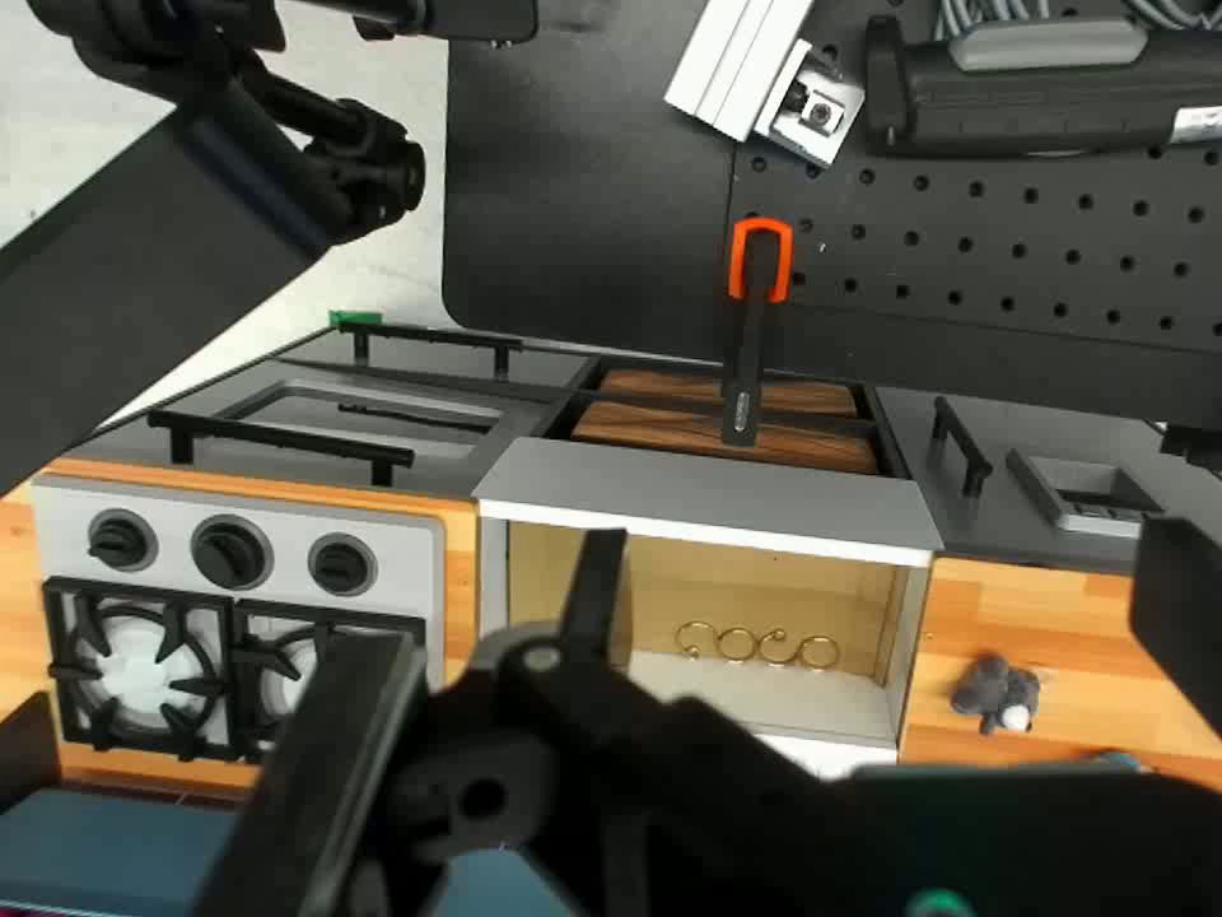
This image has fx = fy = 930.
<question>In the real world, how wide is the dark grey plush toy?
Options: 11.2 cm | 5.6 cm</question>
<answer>5.6 cm</answer>
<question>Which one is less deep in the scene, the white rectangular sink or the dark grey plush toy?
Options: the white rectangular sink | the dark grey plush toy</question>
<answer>the dark grey plush toy</answer>
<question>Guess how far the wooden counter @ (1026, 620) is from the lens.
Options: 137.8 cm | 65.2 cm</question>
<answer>65.2 cm</answer>
